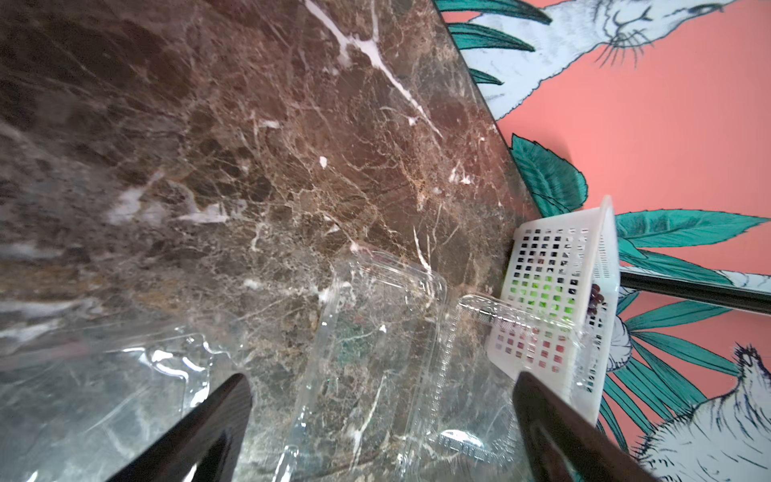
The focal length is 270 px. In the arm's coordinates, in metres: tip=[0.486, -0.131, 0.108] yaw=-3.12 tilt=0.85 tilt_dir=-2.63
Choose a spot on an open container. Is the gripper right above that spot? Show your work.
Open container: at (375, 333)
Going straight down, the gripper lands at: (268, 314)
Gap right in the image ≈ 0.085 m
Gap up in the image ≈ -0.040 m
Image right, in the arm's axes = (cos(yaw), sin(yaw)) = (cos(-3.12), sin(-3.12)) = (-1.000, -0.022)
Image up, in the arm's axes = (-sin(yaw), cos(yaw)) = (0.022, -1.000)
Move = gap right * image right + gap up * image up = 0.085 * (-1.000, -0.022) + (-0.040) * (0.022, -1.000) = (-0.086, 0.038) m
Target = tip + move = (0.486, -0.131) + (-0.086, 0.038) = (0.400, -0.093) m
Length of the move = sqrt((-0.086)^2 + 0.038^2) = 0.094 m
Lined up (within 0.02 m)? 0.094 >= 0.02, so no
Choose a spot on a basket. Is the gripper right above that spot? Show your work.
Basket: at (555, 292)
Going straight down, the gripper lands at: (268, 314)
Gap right in the image ≈ 0.308 m
Gap up in the image ≈ -0.040 m (measured parallel to the ground, though from here the point appears above the landing spot)
Image right, in the arm's axes = (cos(yaw), sin(yaw)) = (cos(-3.12), sin(-3.12)) = (-1.000, -0.022)
Image up, in the arm's axes = (-sin(yaw), cos(yaw)) = (0.022, -1.000)
Move = gap right * image right + gap up * image up = 0.308 * (-1.000, -0.022) + (-0.040) * (0.022, -1.000) = (-0.309, 0.033) m
Target = tip + move = (0.486, -0.131) + (-0.309, 0.033) = (0.177, -0.098) m
Length of the move = sqrt((-0.309)^2 + 0.033^2) = 0.311 m
Lined up (within 0.02 m)? 0.311 >= 0.02, so no
